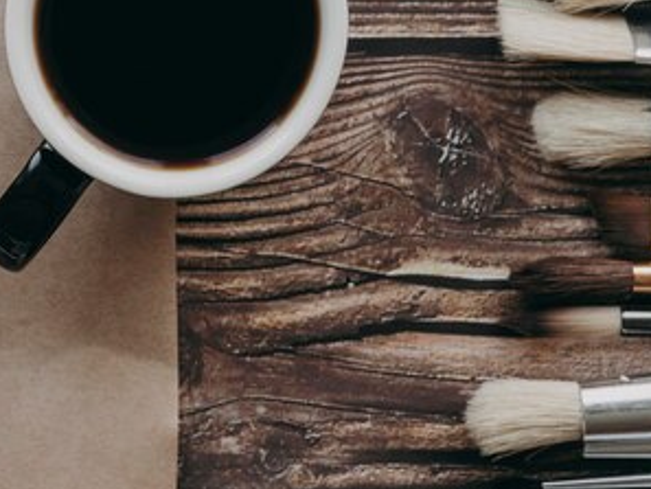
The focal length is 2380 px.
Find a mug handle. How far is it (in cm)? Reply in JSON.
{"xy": [31, 209], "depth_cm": 58.0}
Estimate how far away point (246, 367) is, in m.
0.623
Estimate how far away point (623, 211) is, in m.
0.618
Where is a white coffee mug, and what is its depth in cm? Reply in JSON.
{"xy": [86, 148], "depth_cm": 57.6}
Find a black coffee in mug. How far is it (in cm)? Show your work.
Pixel: (176, 23)
Endpoints: (38, 44), (316, 1)
Apparent size = sqrt((316 - 38)^2 + (44 - 1)^2) = 281 px
Physical size: about 6.9 cm
Distance = focal length * physical size / apparent size = 2380 * 6.9 / 281 = 58.4 cm
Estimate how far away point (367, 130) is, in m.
0.625
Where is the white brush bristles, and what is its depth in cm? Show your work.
Pixel: (562, 33)
Endpoints: (500, 20), (632, 47)
Apparent size = sqrt((632 - 500)^2 + (47 - 20)^2) = 135 px
Physical size: about 3.4 cm
Distance = focal length * physical size / apparent size = 2380 * 3.4 / 135 = 59.9 cm
